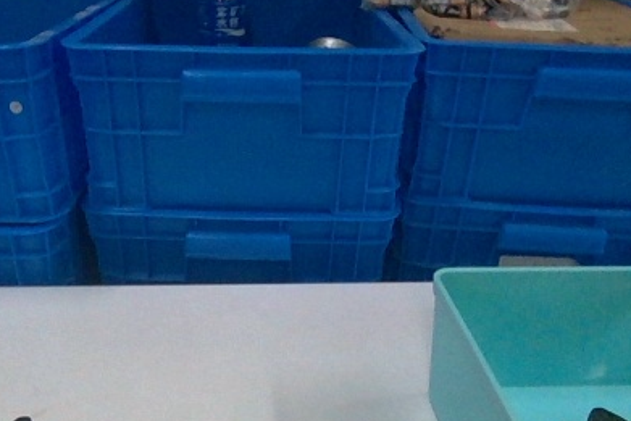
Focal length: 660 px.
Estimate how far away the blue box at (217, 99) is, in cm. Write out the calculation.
Actual span ~ 28.6 cm
Edge pixels: (81, 99), (405, 99)
Span in pixels = 405 - 81 = 324 px
Distance from the camera = focal length * actual span / span in pixels = 660 * 28.6 / 324 = 58.3 cm
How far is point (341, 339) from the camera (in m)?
0.539
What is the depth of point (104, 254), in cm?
65.8
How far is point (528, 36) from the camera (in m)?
0.691
